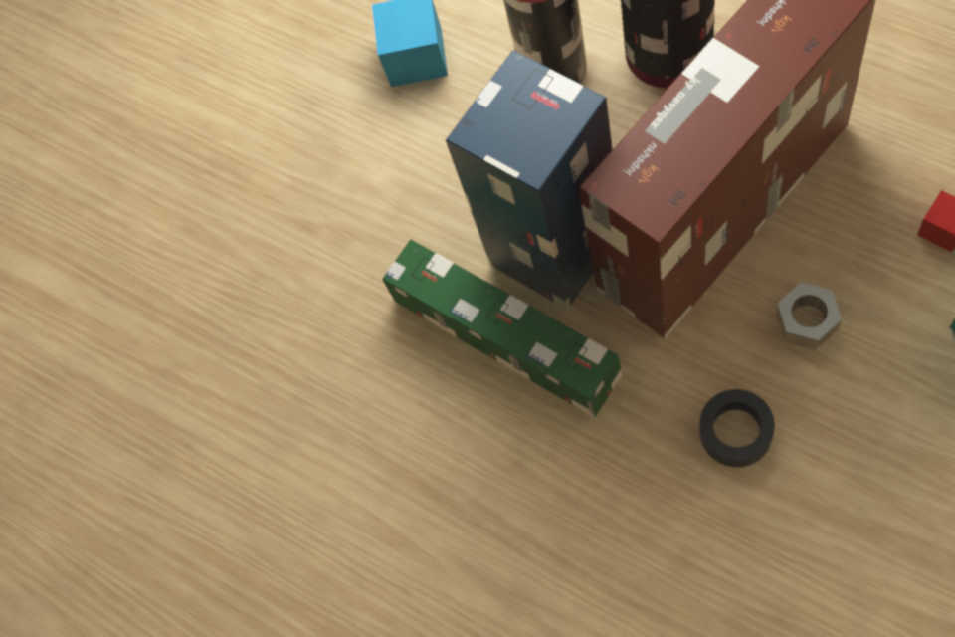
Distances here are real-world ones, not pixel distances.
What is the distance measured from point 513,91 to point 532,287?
0.193m

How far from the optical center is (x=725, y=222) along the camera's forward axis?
845 millimetres

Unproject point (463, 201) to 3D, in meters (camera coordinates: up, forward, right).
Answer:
(0.090, 0.975, -0.011)

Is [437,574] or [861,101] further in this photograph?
[861,101]

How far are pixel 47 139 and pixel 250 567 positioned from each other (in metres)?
0.413

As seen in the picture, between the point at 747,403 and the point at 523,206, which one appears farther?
the point at 747,403

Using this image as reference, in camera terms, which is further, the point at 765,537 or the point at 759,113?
the point at 765,537

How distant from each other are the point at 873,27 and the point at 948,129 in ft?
0.338

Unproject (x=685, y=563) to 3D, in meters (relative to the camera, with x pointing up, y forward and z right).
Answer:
(-0.164, 0.850, 0.140)

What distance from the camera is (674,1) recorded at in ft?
2.885

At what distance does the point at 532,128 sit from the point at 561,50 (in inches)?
7.40

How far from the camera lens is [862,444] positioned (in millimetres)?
860

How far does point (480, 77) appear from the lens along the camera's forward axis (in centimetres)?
101.4

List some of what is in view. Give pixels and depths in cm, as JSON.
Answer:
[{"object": "box", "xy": [721, 152], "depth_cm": 77.3}, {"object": "nut", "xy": [816, 301], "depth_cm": 89.0}]

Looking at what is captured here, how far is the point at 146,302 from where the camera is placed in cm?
98.6

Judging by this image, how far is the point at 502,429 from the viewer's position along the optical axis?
2.966ft

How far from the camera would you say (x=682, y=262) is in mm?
823

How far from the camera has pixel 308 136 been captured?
1018 mm
